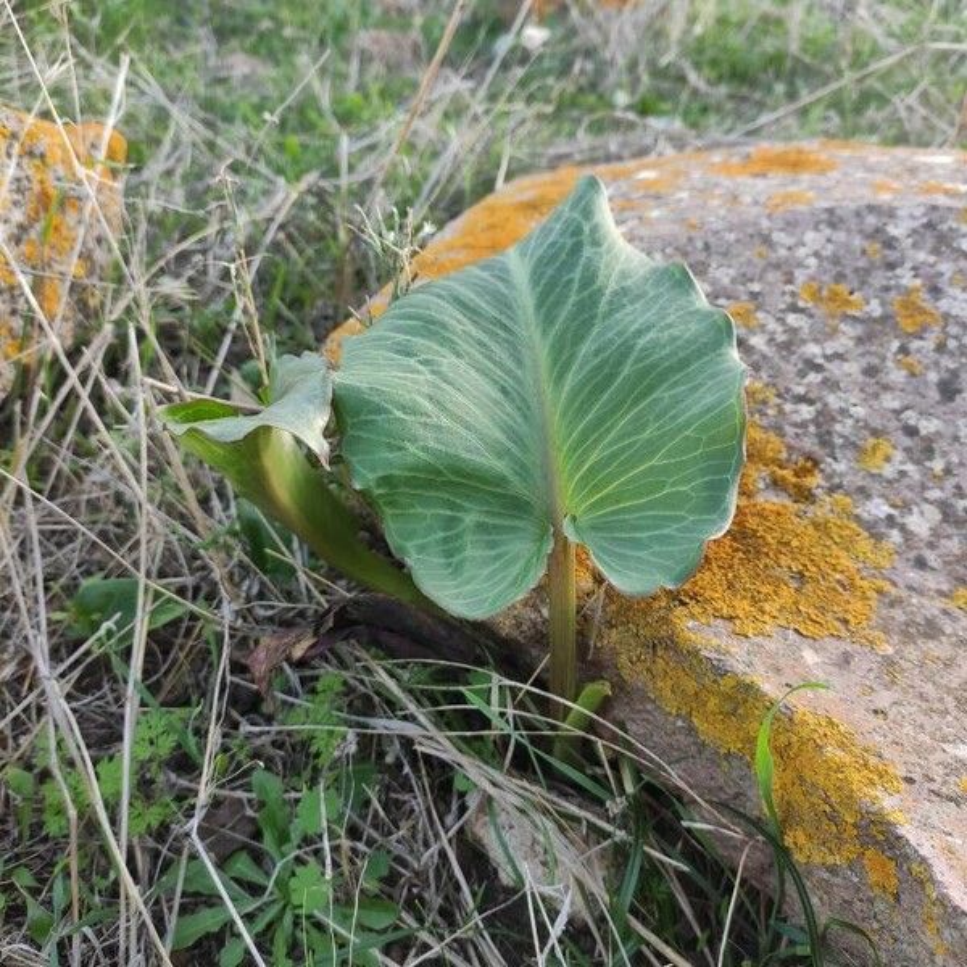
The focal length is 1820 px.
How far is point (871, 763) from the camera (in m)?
0.52
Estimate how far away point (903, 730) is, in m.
0.53
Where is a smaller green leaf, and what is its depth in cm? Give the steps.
Pixel: (287, 466)
Edge pixels: (219, 402), (410, 601)
Apparent span = √((410 - 219)² + (601 - 402)²) = 276 px
Physical span ≈ 8.5 cm
Distance = focal length · physical span / apparent span = 1820 · 8.5 / 276 = 56.1 cm
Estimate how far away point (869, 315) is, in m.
0.64
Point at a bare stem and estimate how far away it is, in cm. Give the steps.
Pixel: (563, 622)
Edge pixels: (560, 531), (563, 717)
Apparent span = √((563 - 560)² + (717 - 531)²) = 186 px
Physical span ≈ 5.7 cm
Distance = focal length · physical span / apparent span = 1820 · 5.7 / 186 = 55.8 cm
